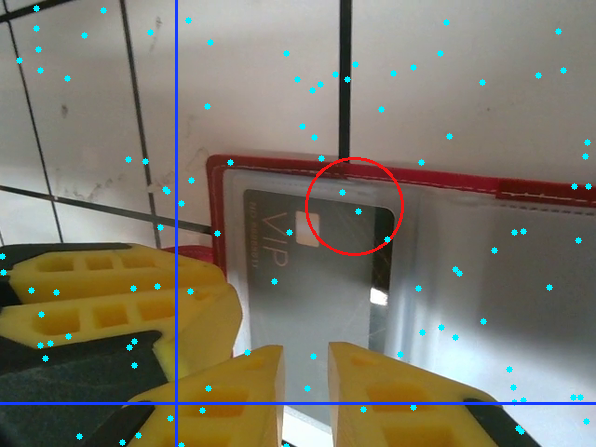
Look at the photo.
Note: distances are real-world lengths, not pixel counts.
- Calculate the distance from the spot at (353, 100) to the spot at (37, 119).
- I'd say 0.197 meters.
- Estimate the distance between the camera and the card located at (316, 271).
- Its depth is about 0.121 meters.
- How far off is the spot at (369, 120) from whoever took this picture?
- That's 0.108 meters.
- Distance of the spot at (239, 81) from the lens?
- About 0.129 meters.
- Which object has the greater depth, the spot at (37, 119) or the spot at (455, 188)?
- The spot at (37, 119) lies farther out.
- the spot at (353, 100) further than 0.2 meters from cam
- No
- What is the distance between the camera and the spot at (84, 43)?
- About 0.169 meters from the camera.
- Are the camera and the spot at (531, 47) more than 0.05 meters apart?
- Yes
